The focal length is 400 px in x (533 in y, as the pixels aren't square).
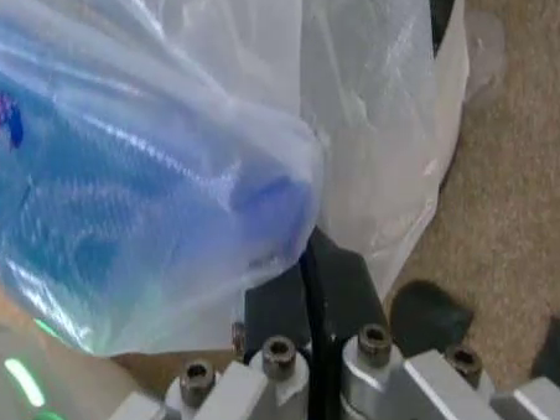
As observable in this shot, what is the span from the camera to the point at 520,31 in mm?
397

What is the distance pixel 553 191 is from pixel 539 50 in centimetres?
10.6

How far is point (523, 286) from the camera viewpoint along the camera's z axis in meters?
0.334

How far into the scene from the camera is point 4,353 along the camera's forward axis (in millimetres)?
304

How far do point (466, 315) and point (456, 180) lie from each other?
95 mm

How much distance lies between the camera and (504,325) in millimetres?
330

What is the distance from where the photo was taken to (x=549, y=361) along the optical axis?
0.311 metres

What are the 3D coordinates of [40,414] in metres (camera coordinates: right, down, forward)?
(-0.174, 0.111, 0.274)

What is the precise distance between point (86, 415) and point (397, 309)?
275 mm

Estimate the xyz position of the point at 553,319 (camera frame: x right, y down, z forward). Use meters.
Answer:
(0.211, 0.064, 0.318)

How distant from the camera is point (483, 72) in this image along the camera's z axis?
0.400m

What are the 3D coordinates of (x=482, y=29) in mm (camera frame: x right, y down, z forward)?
(199, -133, 413)

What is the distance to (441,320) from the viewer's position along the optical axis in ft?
1.154

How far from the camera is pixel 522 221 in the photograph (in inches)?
13.75

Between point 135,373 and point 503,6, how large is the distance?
1.578ft

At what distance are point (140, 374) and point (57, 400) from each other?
15.3cm

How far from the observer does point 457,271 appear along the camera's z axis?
1.174 ft
